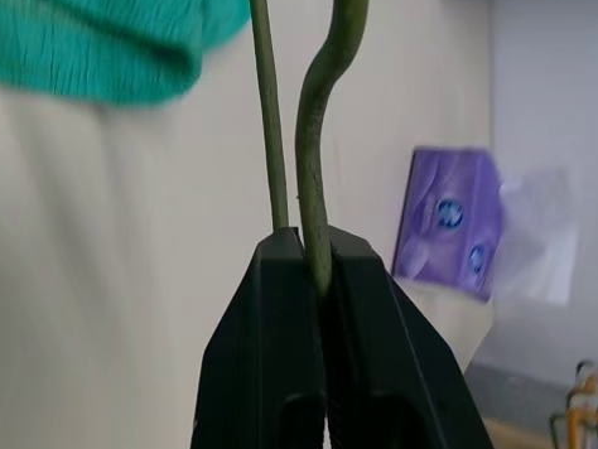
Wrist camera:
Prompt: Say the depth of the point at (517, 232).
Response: ~41.8 cm

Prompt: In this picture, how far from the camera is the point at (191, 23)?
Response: ~16.3 cm

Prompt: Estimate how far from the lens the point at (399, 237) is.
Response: ~43.3 cm

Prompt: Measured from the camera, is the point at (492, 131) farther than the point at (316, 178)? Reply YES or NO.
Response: YES

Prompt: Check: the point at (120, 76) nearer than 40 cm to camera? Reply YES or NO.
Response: YES

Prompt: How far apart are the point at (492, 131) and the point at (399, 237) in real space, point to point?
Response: ~31.9 cm

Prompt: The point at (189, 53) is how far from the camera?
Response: ~16.3 cm

